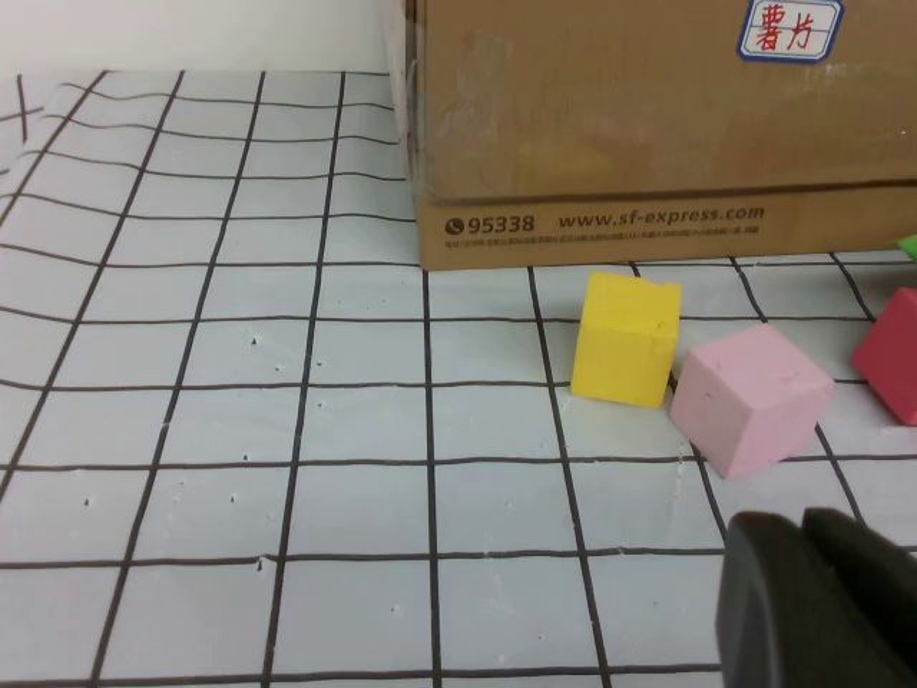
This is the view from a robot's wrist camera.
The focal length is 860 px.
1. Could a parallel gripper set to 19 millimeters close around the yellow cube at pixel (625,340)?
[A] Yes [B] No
[B]
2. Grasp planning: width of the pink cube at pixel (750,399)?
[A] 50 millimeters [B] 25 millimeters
[A]
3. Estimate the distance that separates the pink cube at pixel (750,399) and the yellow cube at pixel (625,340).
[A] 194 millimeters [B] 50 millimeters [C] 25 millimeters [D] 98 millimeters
[B]
